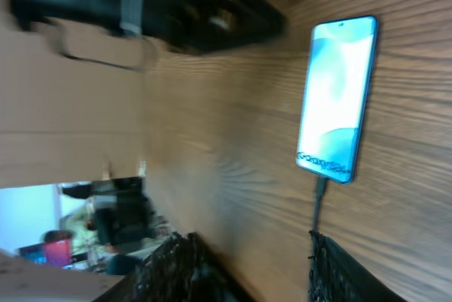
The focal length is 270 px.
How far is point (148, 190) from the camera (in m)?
0.85
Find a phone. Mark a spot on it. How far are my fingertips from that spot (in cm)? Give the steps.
Where the fingertips would meet: at (255, 249), depth ≈ 9.5 cm
Phone: at (345, 38), depth ≈ 26.0 cm
Forward = object depth − fingertip depth = 26.0 − 9.5 = 16.5 cm
Right of the fingertips ≈ 8.6 cm
Down from the fingertips ≈ -14.2 cm
Distance = √(forward² + right² + down²) = √(16.5² + 8.6² + (-14.2)²) = 23.4 cm
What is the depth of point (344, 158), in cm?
26.9
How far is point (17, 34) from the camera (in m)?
0.64
